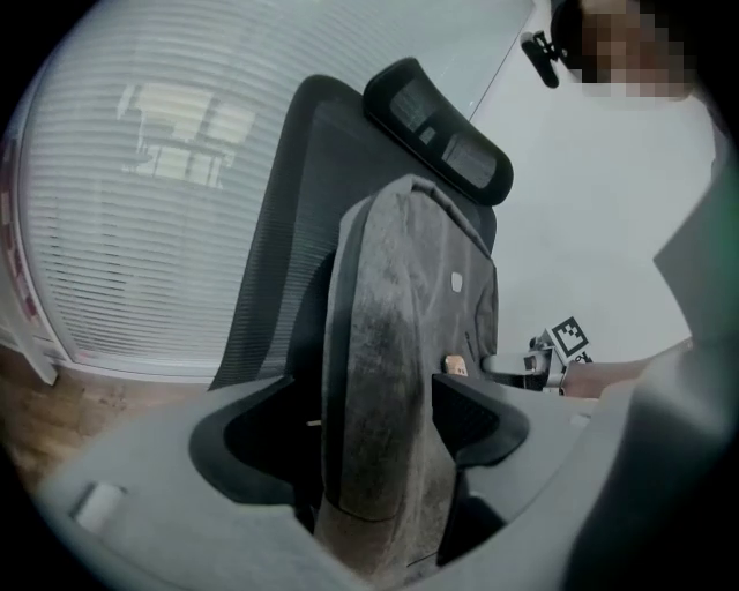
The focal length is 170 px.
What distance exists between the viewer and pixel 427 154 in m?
0.28

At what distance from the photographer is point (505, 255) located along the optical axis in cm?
51.3

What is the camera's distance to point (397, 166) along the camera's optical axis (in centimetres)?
24.8

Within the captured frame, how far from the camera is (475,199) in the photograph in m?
0.35

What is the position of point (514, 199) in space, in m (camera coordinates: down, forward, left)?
(-0.345, 0.479, -0.522)

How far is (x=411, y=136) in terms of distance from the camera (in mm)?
249

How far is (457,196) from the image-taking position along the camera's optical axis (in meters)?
0.34

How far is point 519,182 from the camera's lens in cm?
45.7

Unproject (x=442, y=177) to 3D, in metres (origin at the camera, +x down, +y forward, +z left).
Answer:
(-0.253, 0.319, -0.156)

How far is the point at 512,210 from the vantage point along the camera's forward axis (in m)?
0.49

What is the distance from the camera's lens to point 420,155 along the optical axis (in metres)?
0.28
